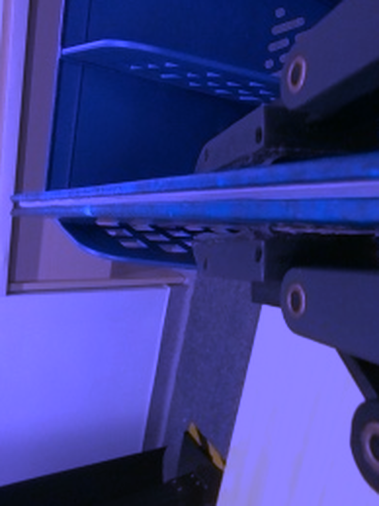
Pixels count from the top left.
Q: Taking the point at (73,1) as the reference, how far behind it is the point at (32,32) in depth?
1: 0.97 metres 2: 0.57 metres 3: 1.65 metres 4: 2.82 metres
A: 1: 0.97 metres
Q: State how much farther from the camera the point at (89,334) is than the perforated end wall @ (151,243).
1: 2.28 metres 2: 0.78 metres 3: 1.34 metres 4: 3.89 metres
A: 3: 1.34 metres
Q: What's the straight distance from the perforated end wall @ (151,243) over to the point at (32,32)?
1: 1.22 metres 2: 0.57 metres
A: 1: 1.22 metres
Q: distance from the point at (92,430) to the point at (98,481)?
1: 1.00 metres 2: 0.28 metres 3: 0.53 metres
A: 2: 0.28 metres
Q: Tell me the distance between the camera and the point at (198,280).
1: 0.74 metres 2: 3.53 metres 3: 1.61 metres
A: 3: 1.61 metres
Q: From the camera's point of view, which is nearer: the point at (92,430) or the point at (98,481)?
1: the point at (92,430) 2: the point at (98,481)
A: 2: the point at (98,481)
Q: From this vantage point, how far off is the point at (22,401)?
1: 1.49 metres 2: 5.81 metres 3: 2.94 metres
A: 1: 1.49 metres
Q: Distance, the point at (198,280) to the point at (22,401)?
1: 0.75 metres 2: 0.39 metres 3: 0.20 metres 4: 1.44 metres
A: 1: 0.75 metres
